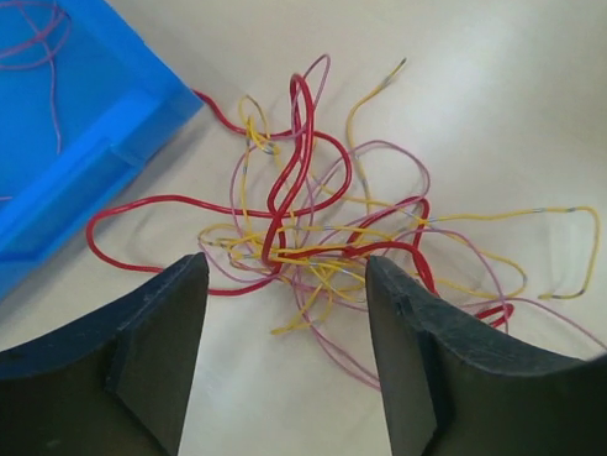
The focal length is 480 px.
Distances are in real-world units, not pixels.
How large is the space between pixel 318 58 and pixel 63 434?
0.219 meters

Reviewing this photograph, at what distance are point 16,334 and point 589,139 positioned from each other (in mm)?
305

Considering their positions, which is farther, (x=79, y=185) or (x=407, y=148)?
(x=407, y=148)

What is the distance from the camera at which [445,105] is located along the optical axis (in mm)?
237

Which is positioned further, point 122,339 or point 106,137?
point 106,137

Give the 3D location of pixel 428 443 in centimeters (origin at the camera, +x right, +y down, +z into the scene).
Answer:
(2.0, 3.5, 7.9)

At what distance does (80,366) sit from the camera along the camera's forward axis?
0.228 feet

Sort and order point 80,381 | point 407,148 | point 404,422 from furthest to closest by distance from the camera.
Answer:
1. point 407,148
2. point 404,422
3. point 80,381

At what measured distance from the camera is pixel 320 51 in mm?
246

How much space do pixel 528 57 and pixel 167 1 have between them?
0.628ft

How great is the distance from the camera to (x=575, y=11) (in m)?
0.233

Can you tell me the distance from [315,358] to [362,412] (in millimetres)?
33

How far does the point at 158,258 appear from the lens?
248 millimetres

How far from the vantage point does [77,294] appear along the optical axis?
0.251 meters

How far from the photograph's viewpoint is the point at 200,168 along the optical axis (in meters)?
0.249

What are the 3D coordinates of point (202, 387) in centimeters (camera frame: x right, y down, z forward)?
(-5.0, 7.8, 24.1)

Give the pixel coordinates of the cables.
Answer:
(301,216)

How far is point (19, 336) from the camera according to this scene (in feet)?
0.830
